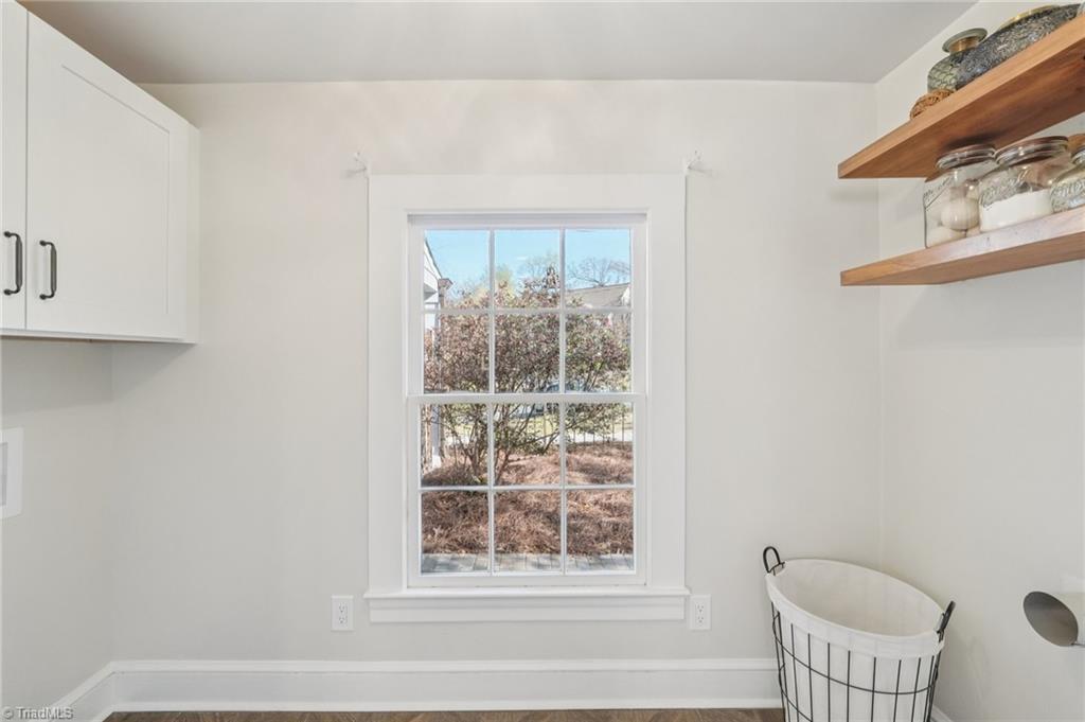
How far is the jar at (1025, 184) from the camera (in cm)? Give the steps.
Edges: (1025, 139), (1025, 222)
True span ≈ 16.2 cm
Apparent span = 222 - 139 = 83 px
Focal length ≈ 450 px
Depth = focal length × true span / apparent span = 450 × 16.2 / 83 = 87.8 cm
